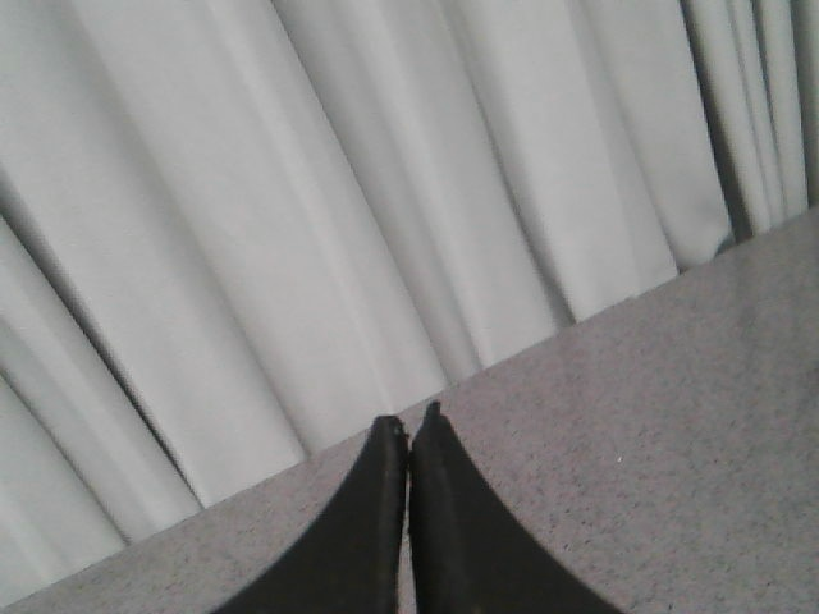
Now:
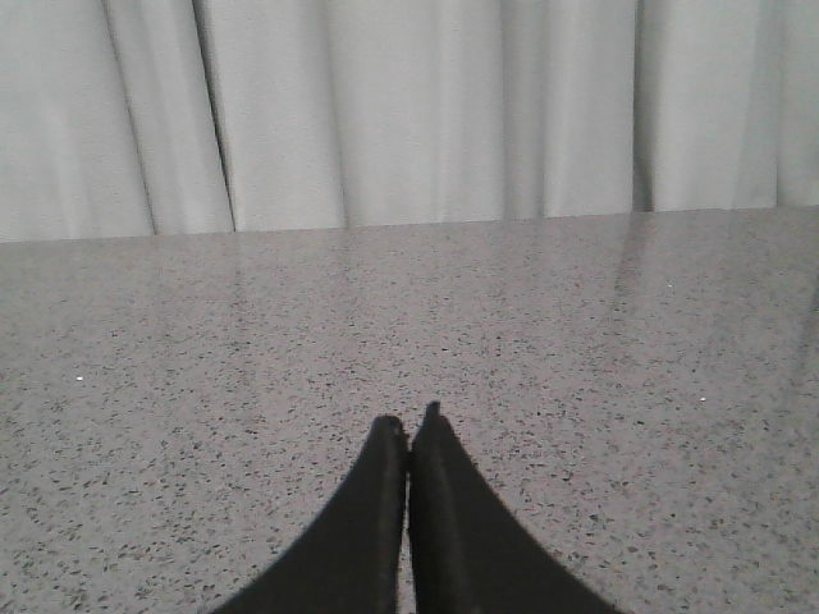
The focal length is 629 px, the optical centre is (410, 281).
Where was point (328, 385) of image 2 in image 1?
out of view
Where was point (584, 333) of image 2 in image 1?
hidden
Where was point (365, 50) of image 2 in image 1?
[263, 298]
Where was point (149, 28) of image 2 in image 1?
[50, 377]
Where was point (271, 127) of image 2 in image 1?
[202, 407]
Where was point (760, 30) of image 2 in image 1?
[607, 147]
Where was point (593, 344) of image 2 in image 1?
hidden
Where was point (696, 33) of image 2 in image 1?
[553, 170]
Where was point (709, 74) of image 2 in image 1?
[577, 197]
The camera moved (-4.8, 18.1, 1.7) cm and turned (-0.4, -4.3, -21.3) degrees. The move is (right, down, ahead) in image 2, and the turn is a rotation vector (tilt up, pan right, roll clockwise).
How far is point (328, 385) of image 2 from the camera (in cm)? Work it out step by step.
Same point in image 1: out of view, so can't triangulate
Depth by eye ≈ 33.3 cm
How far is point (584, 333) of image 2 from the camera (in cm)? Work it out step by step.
Same point in image 1: hidden, so can't triangulate
Depth by eye ≈ 38.8 cm
